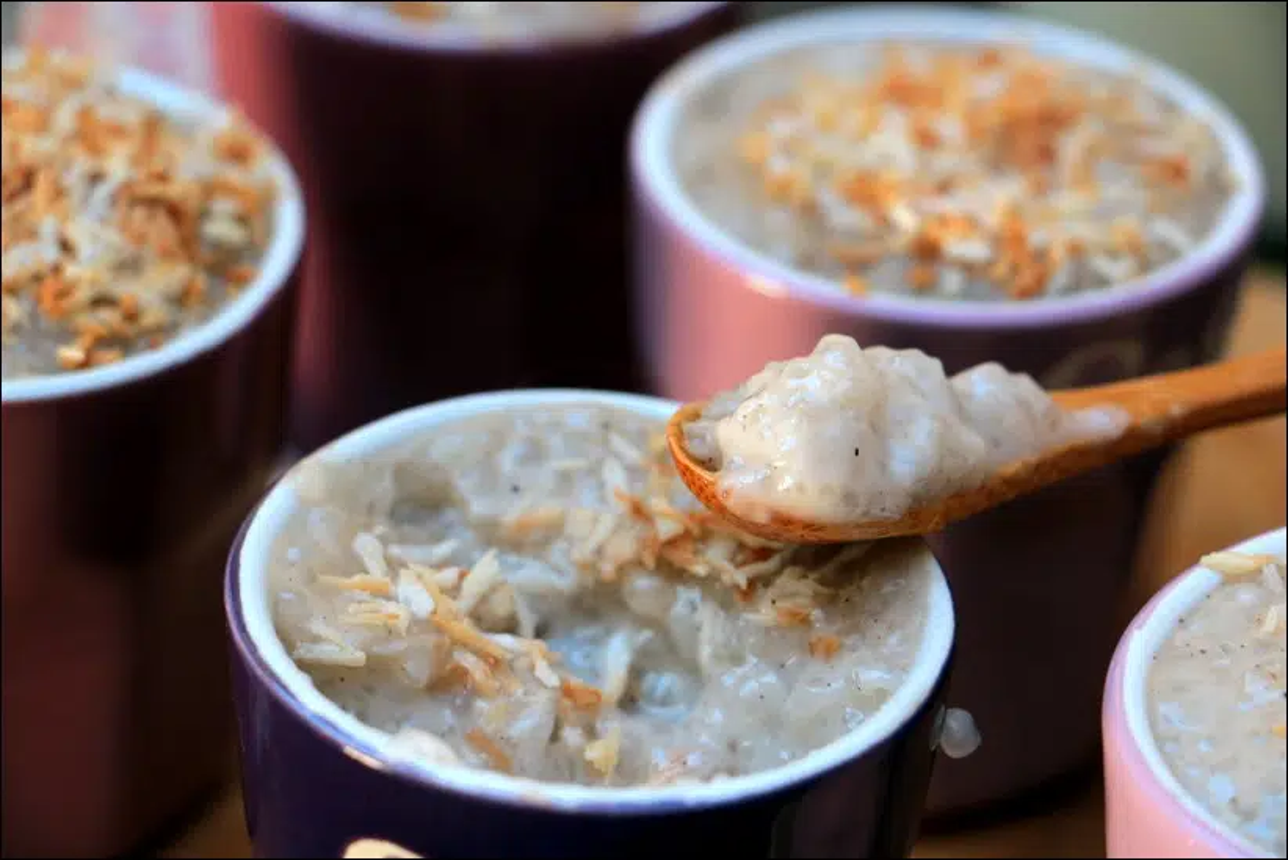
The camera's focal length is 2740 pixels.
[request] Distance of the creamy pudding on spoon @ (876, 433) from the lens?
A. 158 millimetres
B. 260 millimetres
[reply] B
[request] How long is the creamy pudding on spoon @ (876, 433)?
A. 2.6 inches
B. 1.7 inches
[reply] B
